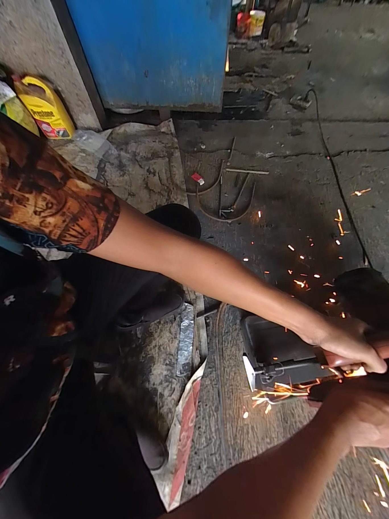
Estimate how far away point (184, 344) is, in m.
0.703
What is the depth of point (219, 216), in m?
0.959
